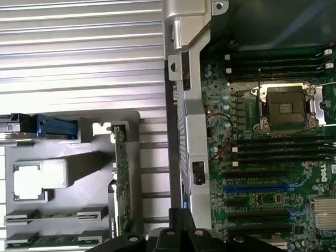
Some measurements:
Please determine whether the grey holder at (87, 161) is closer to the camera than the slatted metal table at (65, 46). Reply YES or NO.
YES
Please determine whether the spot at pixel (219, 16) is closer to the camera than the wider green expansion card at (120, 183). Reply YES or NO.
YES
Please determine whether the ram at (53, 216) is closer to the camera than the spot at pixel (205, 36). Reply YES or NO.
NO
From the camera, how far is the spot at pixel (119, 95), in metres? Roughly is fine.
0.37 m
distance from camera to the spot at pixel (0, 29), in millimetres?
375 mm
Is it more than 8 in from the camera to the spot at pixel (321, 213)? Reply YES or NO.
YES
